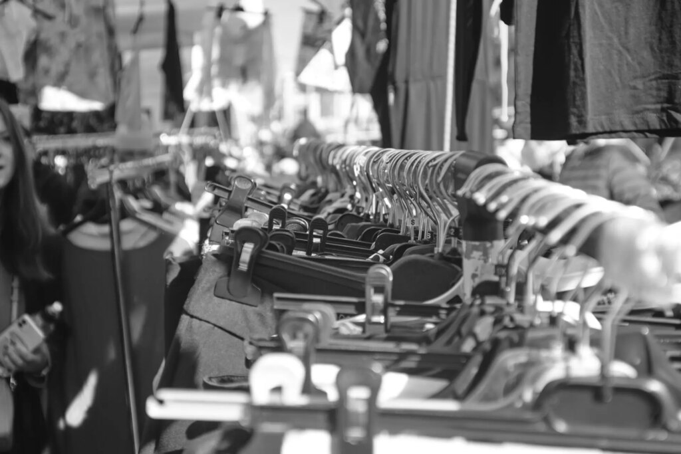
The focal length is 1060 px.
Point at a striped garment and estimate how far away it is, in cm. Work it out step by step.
Pixel: (610, 177)
Endpoints: (566, 159), (656, 197)
Span in pixels = sqrt((656 - 566)**2 + (197 - 159)**2) = 98 px
Actual span ~ 37.2 cm
Distance = focal length * actual span / span in pixels = 1060 * 37.2 / 98 = 402.4 cm
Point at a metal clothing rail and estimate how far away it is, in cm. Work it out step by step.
Pixel: (113, 139)
Endpoints: (32, 142), (218, 135)
Span in pixels = sqrt((218 - 32)**2 + (142 - 135)**2) = 186 px
Actual span ~ 85.5 cm
Distance = focal length * actual span / span in pixels = 1060 * 85.5 / 186 = 487.3 cm
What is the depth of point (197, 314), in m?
2.416
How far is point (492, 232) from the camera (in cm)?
229.1
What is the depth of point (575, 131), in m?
2.506
